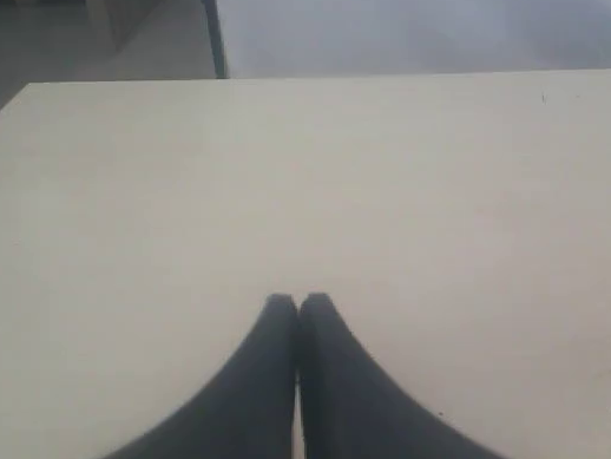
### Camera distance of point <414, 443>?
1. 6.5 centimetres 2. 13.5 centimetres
1

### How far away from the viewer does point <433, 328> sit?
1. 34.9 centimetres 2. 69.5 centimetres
1

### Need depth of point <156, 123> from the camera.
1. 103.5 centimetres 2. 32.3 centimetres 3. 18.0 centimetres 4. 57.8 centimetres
4

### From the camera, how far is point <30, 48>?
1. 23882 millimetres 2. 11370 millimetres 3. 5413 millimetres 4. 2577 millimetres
4

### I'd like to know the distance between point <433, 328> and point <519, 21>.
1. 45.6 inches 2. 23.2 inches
2

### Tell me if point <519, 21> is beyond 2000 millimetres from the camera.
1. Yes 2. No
2

